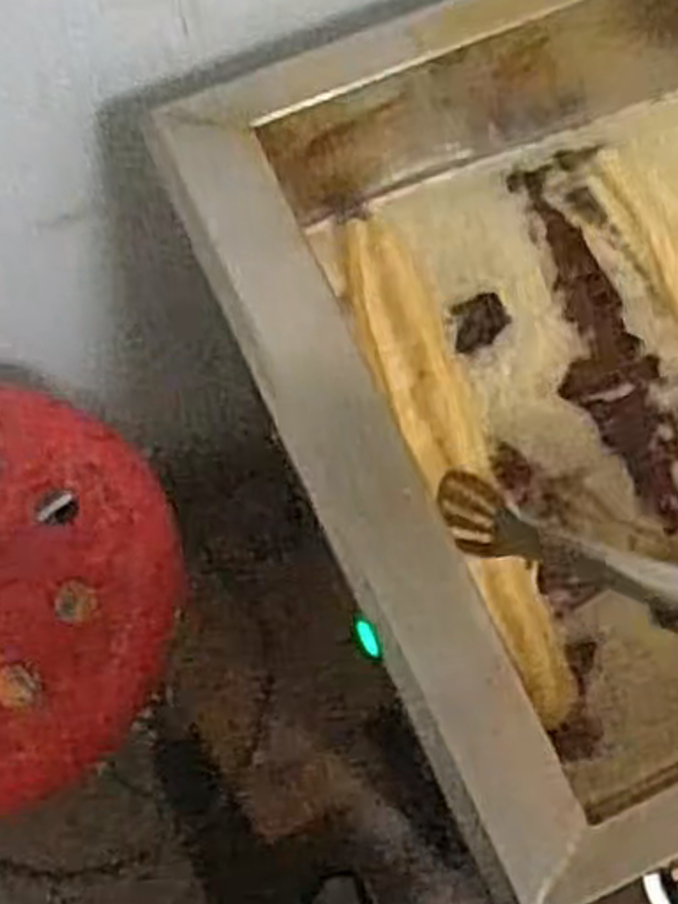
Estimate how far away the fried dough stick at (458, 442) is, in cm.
72.6
